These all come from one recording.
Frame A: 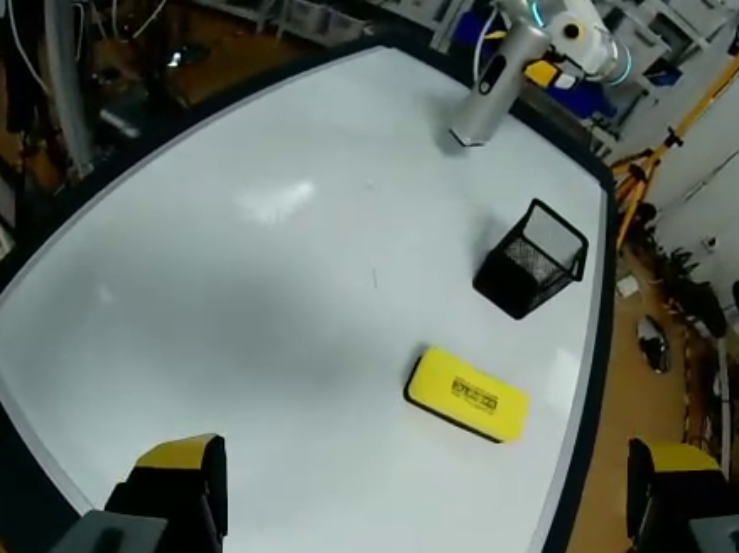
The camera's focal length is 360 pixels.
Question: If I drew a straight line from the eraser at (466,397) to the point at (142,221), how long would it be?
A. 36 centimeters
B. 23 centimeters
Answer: A.

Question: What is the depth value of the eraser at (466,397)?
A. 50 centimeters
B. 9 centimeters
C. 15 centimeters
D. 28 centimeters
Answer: D.

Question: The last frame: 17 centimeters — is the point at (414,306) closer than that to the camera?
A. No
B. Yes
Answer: A.

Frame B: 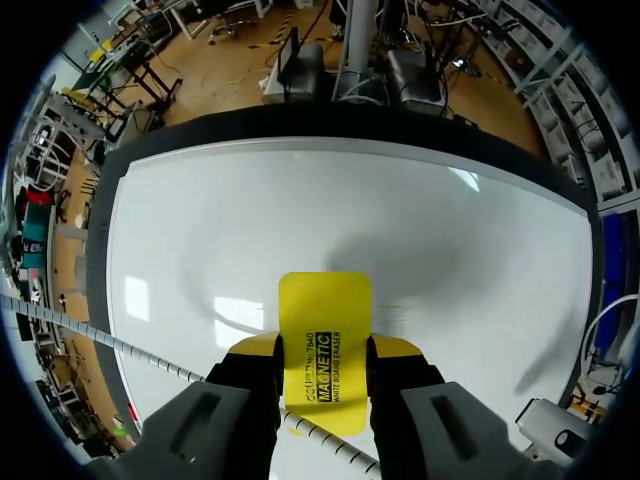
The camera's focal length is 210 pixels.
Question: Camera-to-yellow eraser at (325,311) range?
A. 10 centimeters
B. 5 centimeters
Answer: A.

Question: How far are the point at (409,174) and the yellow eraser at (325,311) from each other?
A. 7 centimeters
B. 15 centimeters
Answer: B.

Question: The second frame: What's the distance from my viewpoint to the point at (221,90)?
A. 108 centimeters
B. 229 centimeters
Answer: A.

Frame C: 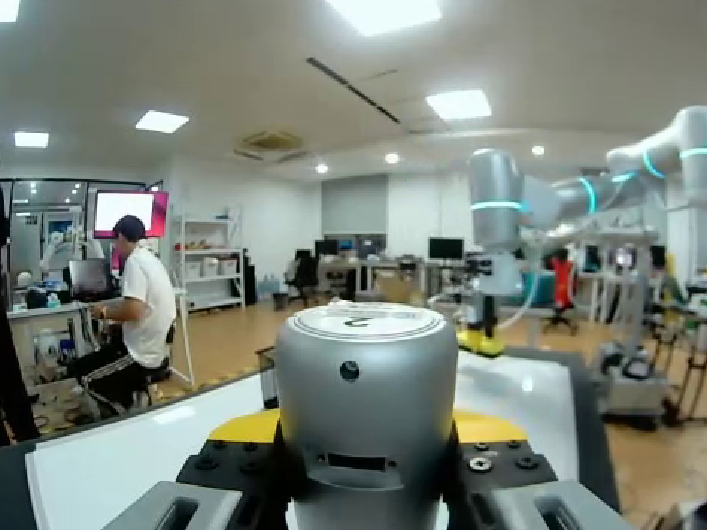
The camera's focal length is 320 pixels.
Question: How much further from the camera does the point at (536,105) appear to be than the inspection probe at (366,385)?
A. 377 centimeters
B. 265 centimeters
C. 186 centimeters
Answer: B.

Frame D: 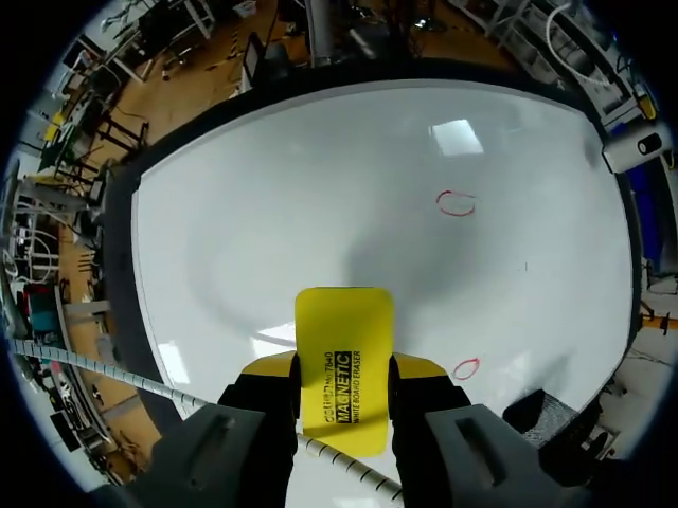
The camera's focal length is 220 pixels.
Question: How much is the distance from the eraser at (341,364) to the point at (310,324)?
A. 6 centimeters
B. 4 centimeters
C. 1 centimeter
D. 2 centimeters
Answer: D.

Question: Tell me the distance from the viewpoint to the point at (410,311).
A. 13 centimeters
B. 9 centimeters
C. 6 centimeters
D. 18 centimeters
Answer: D.

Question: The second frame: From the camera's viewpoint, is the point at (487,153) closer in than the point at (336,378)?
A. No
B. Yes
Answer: A.

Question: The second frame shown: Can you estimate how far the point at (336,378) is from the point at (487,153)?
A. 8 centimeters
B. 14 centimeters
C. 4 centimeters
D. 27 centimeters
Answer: D.

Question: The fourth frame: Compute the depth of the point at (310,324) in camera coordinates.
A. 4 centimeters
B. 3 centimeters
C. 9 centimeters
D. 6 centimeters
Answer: C.

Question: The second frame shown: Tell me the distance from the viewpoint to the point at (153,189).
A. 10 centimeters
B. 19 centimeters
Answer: B.

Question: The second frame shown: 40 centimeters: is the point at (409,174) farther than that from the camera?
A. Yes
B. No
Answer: B.

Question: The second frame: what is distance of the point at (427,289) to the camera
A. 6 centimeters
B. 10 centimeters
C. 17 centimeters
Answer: C.

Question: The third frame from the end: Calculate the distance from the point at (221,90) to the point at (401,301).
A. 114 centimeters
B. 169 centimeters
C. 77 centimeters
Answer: B.

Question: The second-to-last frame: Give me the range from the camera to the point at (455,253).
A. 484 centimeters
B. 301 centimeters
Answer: A.

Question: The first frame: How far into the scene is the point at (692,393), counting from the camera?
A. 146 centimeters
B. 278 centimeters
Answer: A.

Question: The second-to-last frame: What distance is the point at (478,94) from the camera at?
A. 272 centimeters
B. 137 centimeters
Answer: A.

